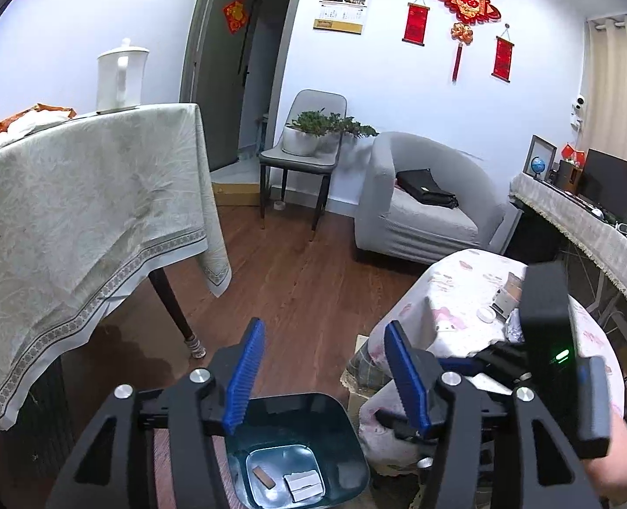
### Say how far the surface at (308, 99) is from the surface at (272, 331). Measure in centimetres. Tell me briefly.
distance from the surface at (308, 99) to the surface at (272, 331) is roughly 137.9 cm

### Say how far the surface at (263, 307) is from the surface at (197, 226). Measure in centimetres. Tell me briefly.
distance from the surface at (263, 307) to the surface at (197, 226) is roughly 60.1 cm

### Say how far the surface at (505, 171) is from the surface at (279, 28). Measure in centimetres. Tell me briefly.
distance from the surface at (505, 171) to the surface at (279, 28) is roughly 286.4 cm

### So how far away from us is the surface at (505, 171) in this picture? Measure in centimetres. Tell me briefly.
The estimated depth of the surface at (505, 171) from the camera is 145.0 cm.

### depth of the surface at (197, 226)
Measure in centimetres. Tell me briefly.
In this image, the depth of the surface at (197, 226) is roughly 47.5 cm.

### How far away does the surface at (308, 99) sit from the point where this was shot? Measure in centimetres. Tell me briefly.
The camera is separated from the surface at (308, 99) by 149.8 cm.

